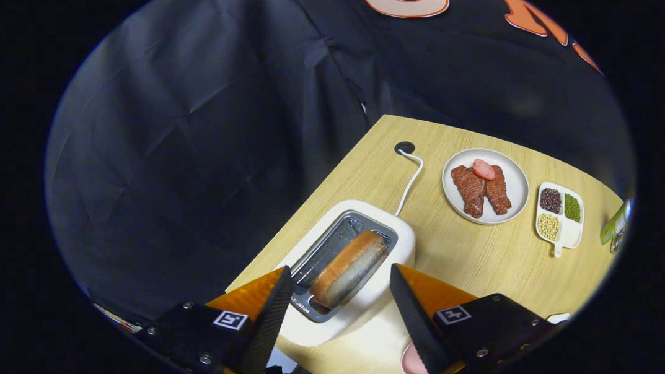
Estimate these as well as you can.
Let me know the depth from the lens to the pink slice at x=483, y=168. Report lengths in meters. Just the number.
0.344
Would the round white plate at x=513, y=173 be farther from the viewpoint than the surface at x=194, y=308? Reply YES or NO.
YES.
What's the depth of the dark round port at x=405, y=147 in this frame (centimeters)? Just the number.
52.4
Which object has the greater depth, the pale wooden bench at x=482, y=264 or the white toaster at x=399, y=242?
pale wooden bench
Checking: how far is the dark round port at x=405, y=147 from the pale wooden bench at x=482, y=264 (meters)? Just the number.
0.392
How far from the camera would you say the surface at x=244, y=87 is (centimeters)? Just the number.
61.6
